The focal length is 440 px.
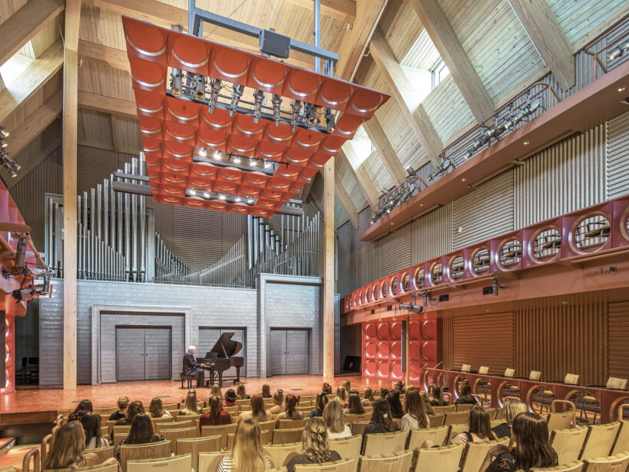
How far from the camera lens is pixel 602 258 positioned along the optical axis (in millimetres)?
5996

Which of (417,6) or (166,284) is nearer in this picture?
(417,6)

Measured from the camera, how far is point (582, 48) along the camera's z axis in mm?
8035

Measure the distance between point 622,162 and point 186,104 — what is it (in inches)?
286

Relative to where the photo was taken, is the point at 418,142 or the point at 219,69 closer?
the point at 219,69

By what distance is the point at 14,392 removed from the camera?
10.9 metres

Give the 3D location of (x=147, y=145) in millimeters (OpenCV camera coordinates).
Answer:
(-3057, -1656, 8017)

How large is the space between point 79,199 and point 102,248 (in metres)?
1.53

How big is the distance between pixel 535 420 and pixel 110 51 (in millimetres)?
12852

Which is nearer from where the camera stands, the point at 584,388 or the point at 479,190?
the point at 584,388

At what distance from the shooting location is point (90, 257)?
12.5 metres

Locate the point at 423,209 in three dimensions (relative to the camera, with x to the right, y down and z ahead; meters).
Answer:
(3.15, -0.77, 12.83)

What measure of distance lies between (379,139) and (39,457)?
1205 cm

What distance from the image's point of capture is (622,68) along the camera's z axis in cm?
667

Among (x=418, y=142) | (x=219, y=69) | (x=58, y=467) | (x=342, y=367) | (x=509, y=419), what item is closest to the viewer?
(x=58, y=467)

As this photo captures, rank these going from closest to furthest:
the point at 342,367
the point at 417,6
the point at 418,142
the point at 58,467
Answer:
the point at 58,467 < the point at 417,6 < the point at 418,142 < the point at 342,367

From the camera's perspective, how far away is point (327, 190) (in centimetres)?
1422

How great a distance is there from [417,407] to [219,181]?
6847 mm

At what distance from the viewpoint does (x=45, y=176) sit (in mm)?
14534

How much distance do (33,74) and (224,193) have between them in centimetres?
580

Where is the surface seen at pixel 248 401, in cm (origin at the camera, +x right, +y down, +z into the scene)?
(-102, 257, 674)

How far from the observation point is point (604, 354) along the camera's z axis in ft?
26.7

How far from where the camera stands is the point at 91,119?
577 inches
